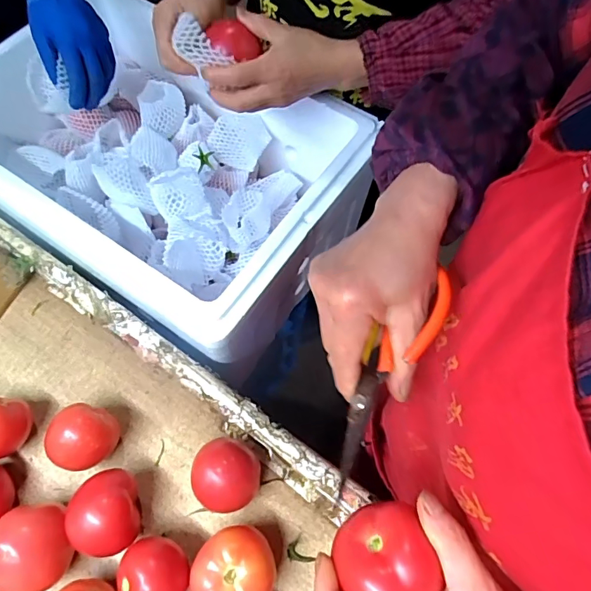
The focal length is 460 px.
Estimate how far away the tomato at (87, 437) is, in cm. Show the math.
Edges: (44, 436), (121, 436)
Real span ≈ 7.5 cm
Apparent span = 121 − 44 = 77 px
Depth = focal length × real span / apparent span = 460 × 7.5 / 77 = 44.8 cm
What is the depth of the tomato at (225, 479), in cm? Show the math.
Edges: (225, 437), (225, 513)
Real span ≈ 7.2 cm
Apparent span = 513 − 437 = 76 px
Depth = focal length × real span / apparent span = 460 × 7.2 / 76 = 43.6 cm
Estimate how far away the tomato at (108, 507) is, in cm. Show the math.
Edges: (103, 470), (103, 557)
Real span ≈ 7.8 cm
Apparent span = 557 − 470 = 87 px
Depth = focal length × real span / apparent span = 460 × 7.8 / 87 = 41.2 cm
